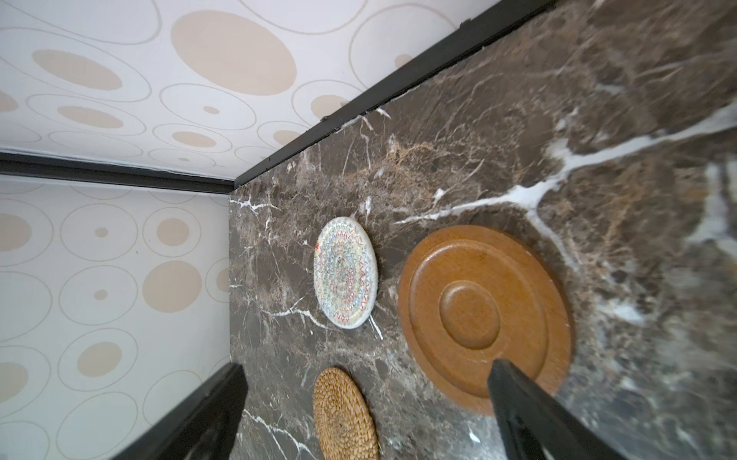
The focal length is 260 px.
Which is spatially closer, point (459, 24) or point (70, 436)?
point (459, 24)

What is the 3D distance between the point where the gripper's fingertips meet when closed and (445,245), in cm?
10.5

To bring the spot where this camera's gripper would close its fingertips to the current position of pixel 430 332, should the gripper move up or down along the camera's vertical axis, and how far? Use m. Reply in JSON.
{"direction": "down", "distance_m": 0.019}

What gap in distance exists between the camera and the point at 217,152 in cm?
45.9

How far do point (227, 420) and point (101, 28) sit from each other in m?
0.296

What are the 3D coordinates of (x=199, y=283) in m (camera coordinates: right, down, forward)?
(-0.394, 0.118, 0.601)

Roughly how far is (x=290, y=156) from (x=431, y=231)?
273mm

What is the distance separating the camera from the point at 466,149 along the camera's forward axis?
176 mm

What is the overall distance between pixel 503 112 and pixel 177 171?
63.7 cm

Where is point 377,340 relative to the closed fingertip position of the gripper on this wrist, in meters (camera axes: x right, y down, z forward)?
(0.010, 0.046, 0.143)

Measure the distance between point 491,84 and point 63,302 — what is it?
722 millimetres

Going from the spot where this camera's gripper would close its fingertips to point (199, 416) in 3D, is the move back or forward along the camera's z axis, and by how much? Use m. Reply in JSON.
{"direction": "back", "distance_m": 0.025}

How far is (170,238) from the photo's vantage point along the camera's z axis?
571 mm

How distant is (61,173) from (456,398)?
2.263ft

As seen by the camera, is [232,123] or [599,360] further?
[232,123]

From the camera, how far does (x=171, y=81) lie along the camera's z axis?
0.271 metres

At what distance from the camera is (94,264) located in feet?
1.607

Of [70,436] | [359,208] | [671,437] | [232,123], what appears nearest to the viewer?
[671,437]

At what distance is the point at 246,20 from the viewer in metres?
0.203

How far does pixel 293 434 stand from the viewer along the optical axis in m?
0.356

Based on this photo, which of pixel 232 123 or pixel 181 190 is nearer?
pixel 232 123

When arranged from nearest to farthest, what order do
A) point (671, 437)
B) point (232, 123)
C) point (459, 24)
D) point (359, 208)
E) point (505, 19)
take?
1. point (671, 437)
2. point (505, 19)
3. point (459, 24)
4. point (359, 208)
5. point (232, 123)

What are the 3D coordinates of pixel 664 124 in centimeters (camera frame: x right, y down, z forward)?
(12.8, -4.2, 11.1)

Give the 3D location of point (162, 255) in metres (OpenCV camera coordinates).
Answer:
(-0.446, 0.053, 0.559)

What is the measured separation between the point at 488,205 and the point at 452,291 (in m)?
0.058

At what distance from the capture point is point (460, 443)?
17.7 cm

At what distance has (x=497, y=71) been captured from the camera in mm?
162
